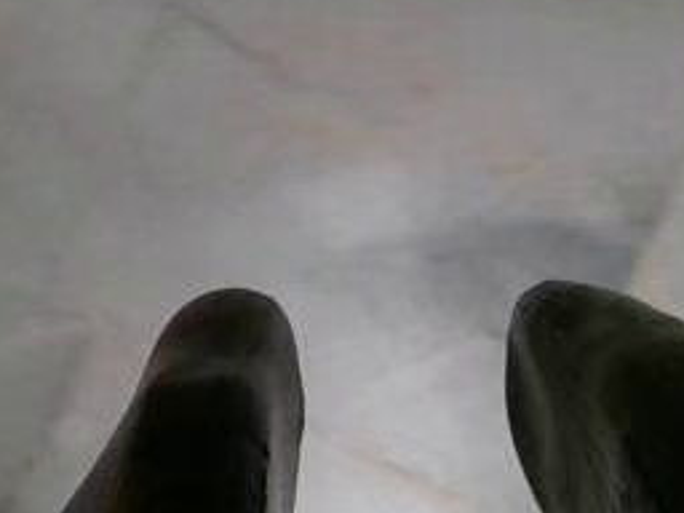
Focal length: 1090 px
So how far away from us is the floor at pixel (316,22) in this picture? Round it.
0.67 m.
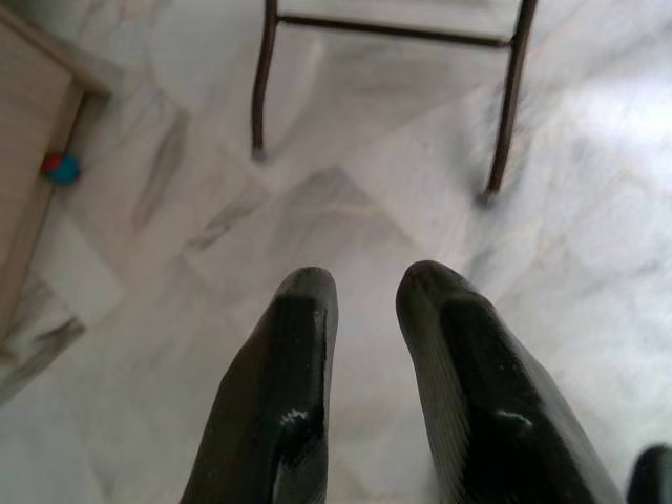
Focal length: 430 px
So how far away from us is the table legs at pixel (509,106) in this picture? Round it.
0.63 m.
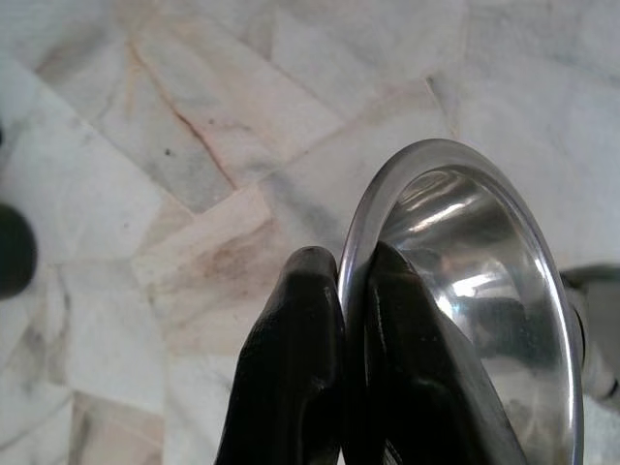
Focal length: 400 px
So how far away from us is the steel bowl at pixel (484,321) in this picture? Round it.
0.16 m.
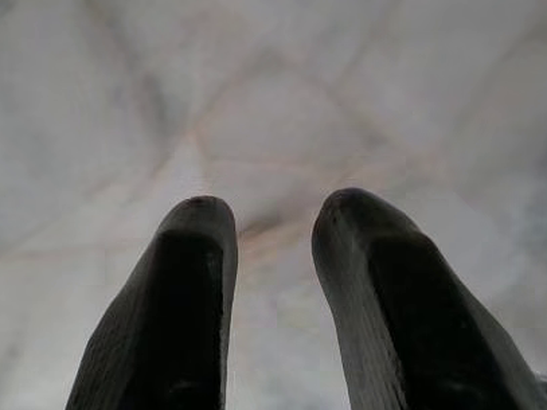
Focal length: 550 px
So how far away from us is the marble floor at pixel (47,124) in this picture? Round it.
0.74 m.
